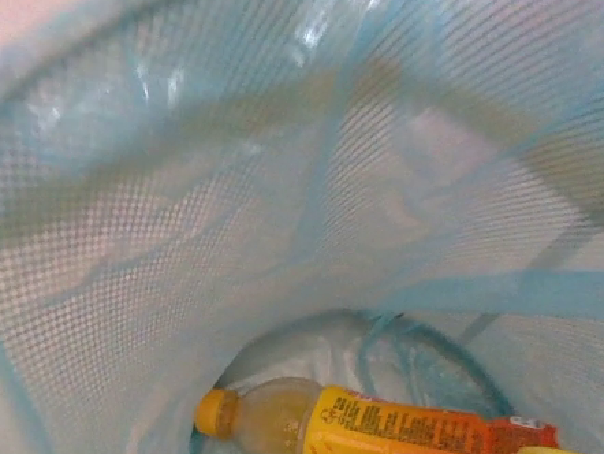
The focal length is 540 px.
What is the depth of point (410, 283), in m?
0.29
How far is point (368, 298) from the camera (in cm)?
33.2
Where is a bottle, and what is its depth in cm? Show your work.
Pixel: (298, 431)
Edges: (197, 429), (554, 429)
Size in pixels = 554 − 197 = 357 px
Physical size ≈ 20.4 cm
Distance from the camera = focal length × physical size / size in pixels = 540 × 20.4 / 357 = 30.9 cm
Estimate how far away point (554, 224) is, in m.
0.19
